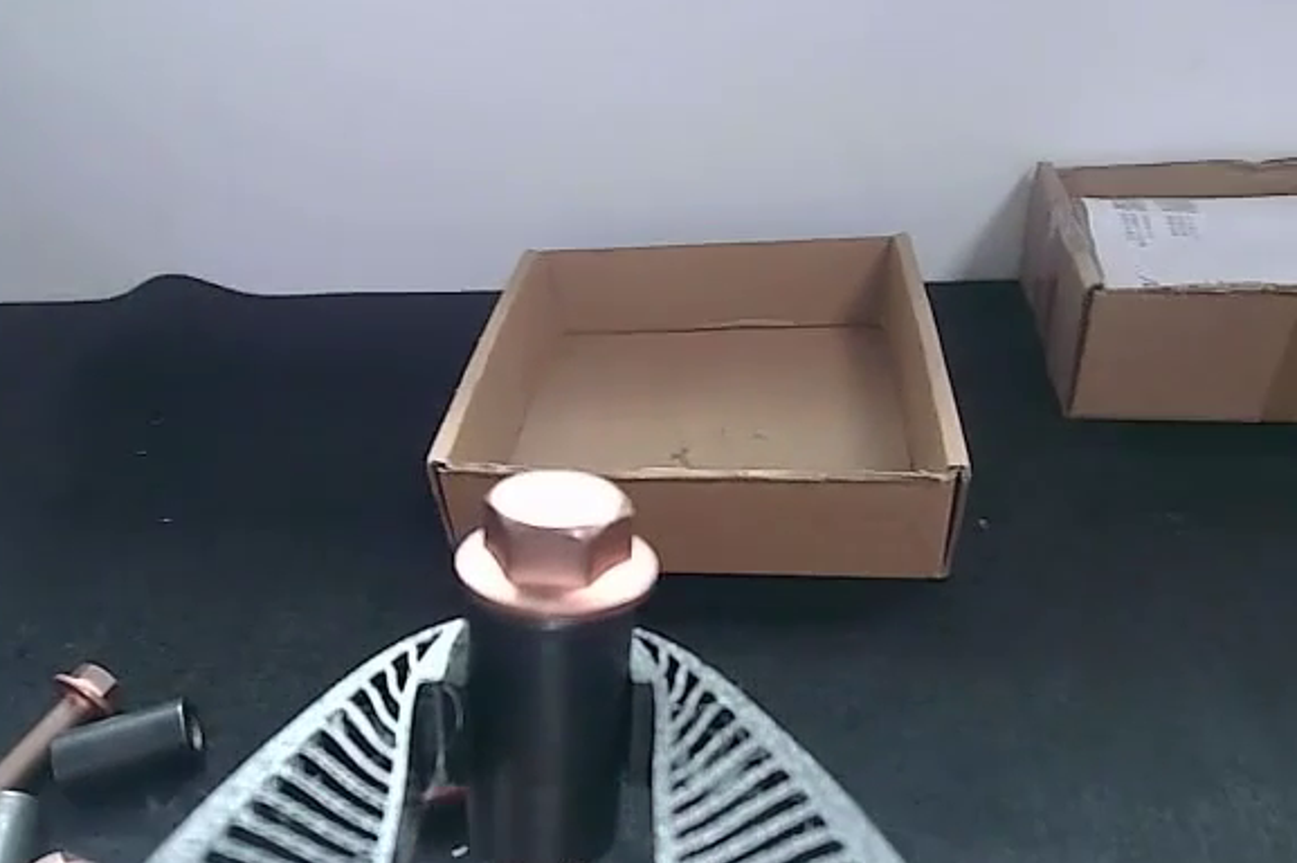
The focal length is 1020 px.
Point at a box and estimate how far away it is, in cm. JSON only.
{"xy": [760, 387], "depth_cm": 37.6}
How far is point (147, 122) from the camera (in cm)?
44.9
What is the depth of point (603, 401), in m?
0.384
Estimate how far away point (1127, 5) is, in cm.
35.9
